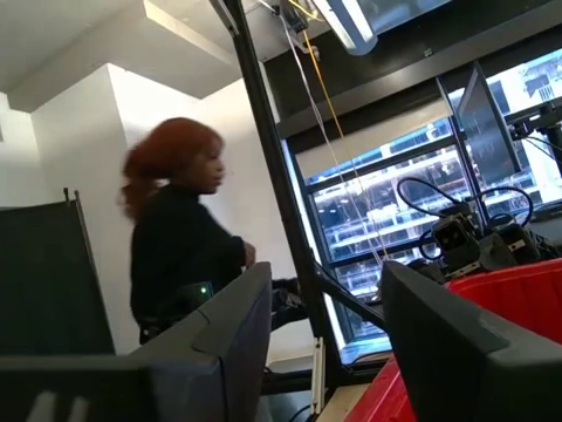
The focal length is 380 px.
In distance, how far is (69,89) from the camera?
3.014m

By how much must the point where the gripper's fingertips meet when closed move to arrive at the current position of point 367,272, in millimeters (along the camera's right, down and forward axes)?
(816, 572, 3564)

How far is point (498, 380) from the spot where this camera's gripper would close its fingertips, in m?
0.057

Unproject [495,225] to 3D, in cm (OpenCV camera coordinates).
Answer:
(31.8, 2.2, 55.6)

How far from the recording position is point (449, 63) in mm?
3272

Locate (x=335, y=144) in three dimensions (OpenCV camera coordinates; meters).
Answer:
(0.535, -0.643, 3.739)

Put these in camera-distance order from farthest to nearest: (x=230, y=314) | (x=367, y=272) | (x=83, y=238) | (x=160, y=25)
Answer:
(x=367, y=272) → (x=160, y=25) → (x=83, y=238) → (x=230, y=314)

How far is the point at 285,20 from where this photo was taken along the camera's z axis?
3298mm

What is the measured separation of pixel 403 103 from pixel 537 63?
46.14 inches

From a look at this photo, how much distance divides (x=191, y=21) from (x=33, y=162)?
1.659m

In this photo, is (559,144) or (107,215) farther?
(107,215)

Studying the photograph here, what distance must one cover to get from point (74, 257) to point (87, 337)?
406 millimetres

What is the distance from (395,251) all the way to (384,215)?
35.5 centimetres

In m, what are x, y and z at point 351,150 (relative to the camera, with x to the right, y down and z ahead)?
(0.686, -0.579, 3.690)

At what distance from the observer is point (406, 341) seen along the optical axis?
0.288 ft

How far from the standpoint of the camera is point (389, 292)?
0.100 m

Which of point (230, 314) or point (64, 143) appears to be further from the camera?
point (64, 143)

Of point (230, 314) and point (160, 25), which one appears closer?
point (230, 314)

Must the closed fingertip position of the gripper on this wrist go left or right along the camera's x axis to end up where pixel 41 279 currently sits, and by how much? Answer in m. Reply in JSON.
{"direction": "left", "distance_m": 1.184}

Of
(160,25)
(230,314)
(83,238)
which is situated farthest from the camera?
(160,25)

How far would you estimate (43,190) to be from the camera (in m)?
3.084

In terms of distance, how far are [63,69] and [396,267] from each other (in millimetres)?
3464

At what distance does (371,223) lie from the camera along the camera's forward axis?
12.007ft

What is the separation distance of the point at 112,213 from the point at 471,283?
9.260 ft

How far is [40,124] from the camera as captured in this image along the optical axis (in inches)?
122.82

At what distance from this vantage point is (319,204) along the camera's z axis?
12.540 feet

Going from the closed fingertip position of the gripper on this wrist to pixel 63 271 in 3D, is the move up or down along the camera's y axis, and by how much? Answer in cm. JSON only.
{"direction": "down", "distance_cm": 28.3}
